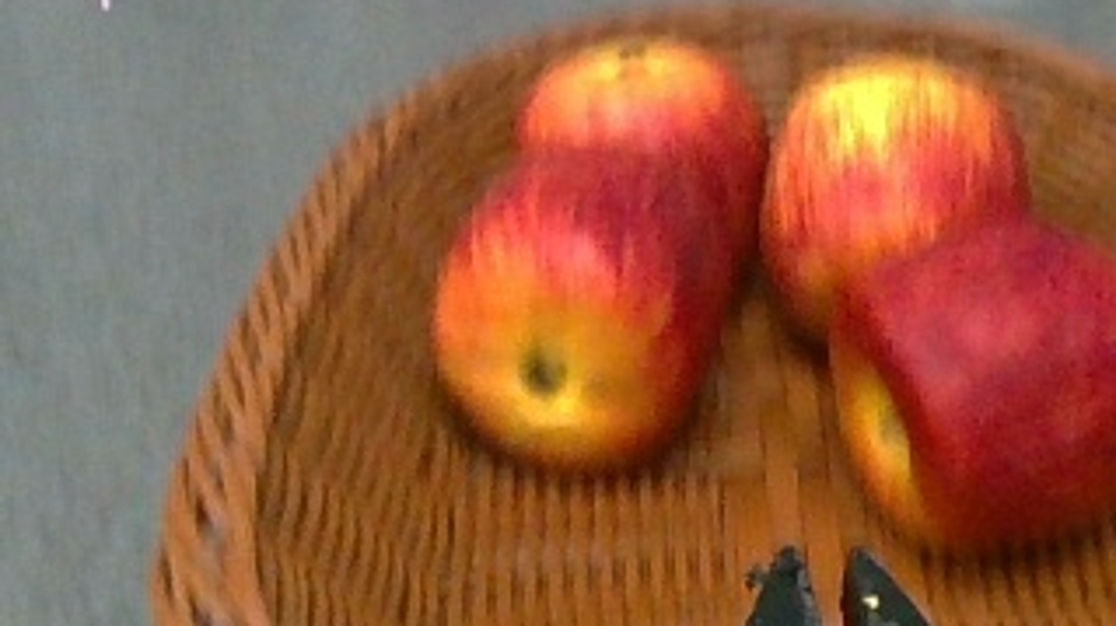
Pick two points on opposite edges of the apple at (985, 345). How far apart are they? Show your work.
True span ≈ 6.7 cm
Endpoints: (940, 237), (1064, 534)
Apparent span = sqrt((1064 - 940)^2 + (534 - 237)^2) = 322 px
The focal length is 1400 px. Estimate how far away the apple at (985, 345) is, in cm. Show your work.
Distance = focal length * true span / apparent span = 1400 * 6.7 / 322 = 29.1 cm
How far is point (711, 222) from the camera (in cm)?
33.3
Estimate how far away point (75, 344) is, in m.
0.396
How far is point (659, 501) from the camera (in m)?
0.325
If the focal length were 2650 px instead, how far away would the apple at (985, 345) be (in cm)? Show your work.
Distance = focal length * true span / apparent span = 2650 * 6.7 / 322 = 55.1 cm
